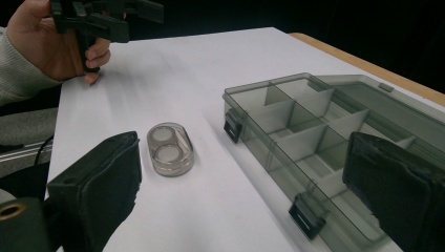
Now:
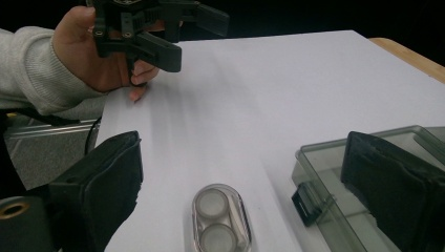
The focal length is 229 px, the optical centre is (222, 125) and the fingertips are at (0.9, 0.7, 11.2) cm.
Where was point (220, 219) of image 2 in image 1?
[169, 142]
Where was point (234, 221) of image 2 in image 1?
[180, 141]
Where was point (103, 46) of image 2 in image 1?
[61, 24]
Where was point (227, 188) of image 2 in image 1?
[173, 125]
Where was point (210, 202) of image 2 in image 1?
[161, 133]
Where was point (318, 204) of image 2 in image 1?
[238, 120]
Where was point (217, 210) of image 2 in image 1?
[167, 137]
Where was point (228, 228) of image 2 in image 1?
[175, 145]
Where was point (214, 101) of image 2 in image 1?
[161, 79]
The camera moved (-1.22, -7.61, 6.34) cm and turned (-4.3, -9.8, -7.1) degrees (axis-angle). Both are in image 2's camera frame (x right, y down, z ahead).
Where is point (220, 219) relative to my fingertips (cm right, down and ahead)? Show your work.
Same point in image 1: (169, 142)
Lens distortion: small
Without the rotation = (169, 142) rotated by (4.3, 9.8, 7.1) degrees = (208, 120)
Disparity in y = 120 − 219 = -99 px
Pixels from centre = 120 − 125 = -5 px
Depth = (focal length × move down − pixels from centre × move ahead) / disparity = (229 × (-7.61) − (-5) × 6.34) / (-99) = (-1742.69 − (-31.7)) / (-99) = -1710.99 / (-99) = 17.3 cm
Right of the camera = (x − centre x) × depth / focal length = (220 − 222) × 17.3 / 229 = -0.2 cm
Down from the camera = (y − centre y) × depth / focal length = (219 − 125) × 17.3 / 229 = 7.1 cm
Offset = (right, down, depth) − fingertips = (-0.2, 7.1, 17.3) − (0.9, 0.7, 11.2) = (-1.1, 6.4, 6.1) cm
Would the fingertips close on that exact spot? no
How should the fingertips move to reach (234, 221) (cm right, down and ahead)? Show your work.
Same point in image 1: (180, 141)
Lens distortion: small
Without the rotation = (180, 141) rotated by (4.3, 9.8, 7.1) degrees = (219, 121)
Disparity in y = 121 − 221 = -100 px
Pixels from centre = 121 − 125 = -4 px
Depth = (focal length × move down − pixels from centre × move ahead) / disparity = (229 × (-7.61) − (-4) × 6.34) / (-100) = (-1742.69 − (-25.36)) / (-100) = -1717.33 / (-100) = 17.2 cm
Right of the camera = (x − centre x) × depth / focal length = (234 − 222) × 17.2 / 229 = 0.9 cm
Down from the camera = (y − centre y) × depth / focal length = (221 − 125) × 17.2 / 229 = 7.2 cm
Offset = (right, down, depth) − fingertips = (0.9, 7.2, 17.2) − (0.9, 0.7, 11.2) = (0.0, 6.5, 6.0) cm
Would the fingertips close on that exact spot? no
